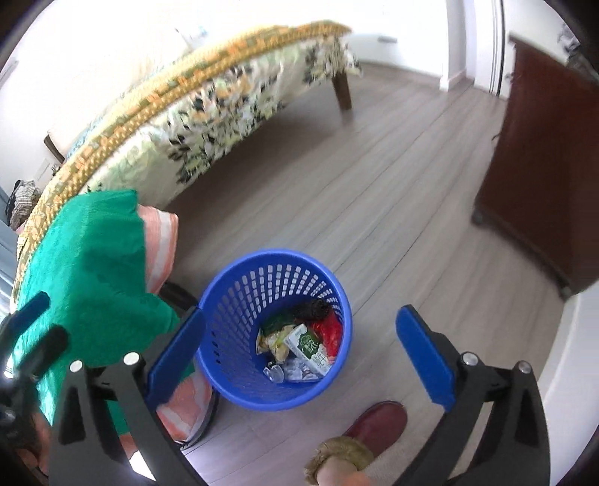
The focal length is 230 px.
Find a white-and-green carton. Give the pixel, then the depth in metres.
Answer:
(309, 348), 0.444 metres

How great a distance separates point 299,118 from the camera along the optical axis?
1.06 meters

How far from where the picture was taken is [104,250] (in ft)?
0.83

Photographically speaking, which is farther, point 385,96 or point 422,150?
point 385,96

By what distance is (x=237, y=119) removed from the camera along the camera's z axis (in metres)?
0.66

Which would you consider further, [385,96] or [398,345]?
[385,96]

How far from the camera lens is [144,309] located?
26.7cm

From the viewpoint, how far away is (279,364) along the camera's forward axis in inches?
18.82

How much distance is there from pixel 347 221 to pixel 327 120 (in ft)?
2.07

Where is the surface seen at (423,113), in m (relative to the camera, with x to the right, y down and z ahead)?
(0.629, -0.680, 0.888)

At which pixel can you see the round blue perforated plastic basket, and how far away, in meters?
(240,295), 0.442 meters

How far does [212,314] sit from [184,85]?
650mm

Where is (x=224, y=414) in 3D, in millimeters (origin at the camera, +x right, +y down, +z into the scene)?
(-204, 459, 485)

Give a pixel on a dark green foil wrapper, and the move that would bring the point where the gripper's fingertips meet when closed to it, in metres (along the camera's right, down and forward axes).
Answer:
[279, 320], offset (-0.047, 0.134, 0.395)

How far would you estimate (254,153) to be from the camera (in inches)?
38.91

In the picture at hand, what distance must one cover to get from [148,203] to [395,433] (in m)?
0.90

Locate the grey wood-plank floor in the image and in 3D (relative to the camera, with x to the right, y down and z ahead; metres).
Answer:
[374,194], at (0.248, -0.173, 0.709)

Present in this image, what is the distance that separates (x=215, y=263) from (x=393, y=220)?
58.8cm

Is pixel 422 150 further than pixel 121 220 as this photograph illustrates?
Yes

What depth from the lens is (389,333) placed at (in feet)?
1.64

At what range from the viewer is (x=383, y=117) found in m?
0.92

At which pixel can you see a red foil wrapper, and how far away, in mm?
(330, 329), 447 mm
